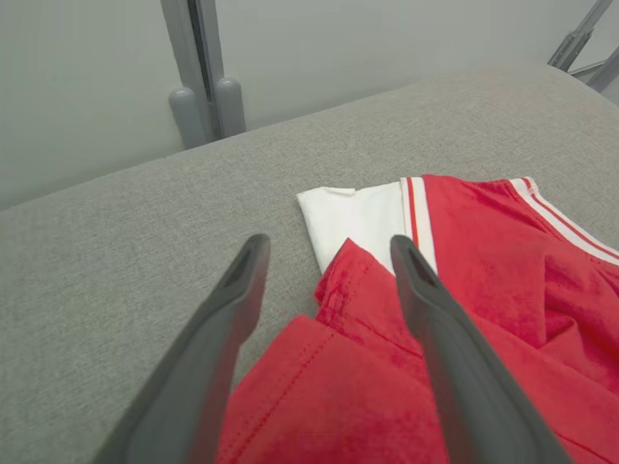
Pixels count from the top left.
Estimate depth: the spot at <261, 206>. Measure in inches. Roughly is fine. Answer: 8 inches
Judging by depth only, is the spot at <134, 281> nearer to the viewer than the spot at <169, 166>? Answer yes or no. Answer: Yes
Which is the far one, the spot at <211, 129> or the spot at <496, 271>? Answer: The spot at <211, 129>
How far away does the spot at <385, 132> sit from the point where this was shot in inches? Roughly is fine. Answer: 10 inches
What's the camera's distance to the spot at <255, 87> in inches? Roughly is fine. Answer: 20 inches
